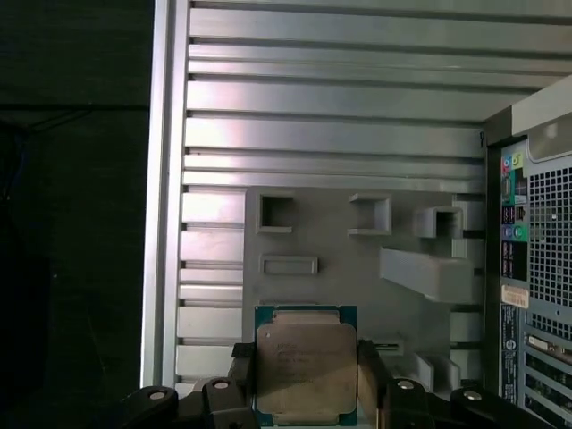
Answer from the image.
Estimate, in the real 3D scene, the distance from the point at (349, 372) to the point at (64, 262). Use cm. Approximately 131.2 centimetres.
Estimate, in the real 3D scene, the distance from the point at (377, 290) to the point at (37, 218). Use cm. Approximately 126.4 centimetres.
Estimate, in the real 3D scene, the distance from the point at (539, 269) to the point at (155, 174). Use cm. Approximately 37.7 centimetres.
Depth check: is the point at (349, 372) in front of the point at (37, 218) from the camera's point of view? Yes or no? Yes.
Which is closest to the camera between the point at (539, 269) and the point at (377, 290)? The point at (539, 269).
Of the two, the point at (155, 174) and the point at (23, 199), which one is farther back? The point at (23, 199).
